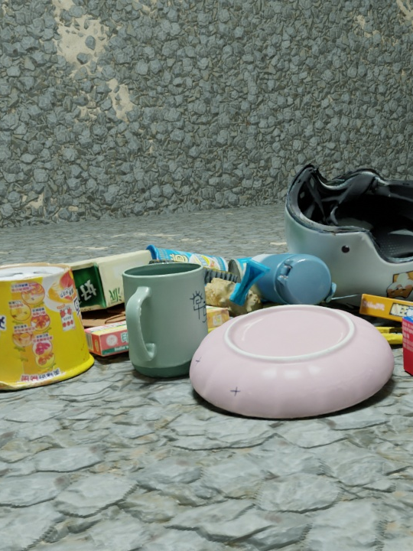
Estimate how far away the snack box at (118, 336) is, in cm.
82.2
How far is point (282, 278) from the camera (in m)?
0.832
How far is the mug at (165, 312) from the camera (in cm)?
70.7
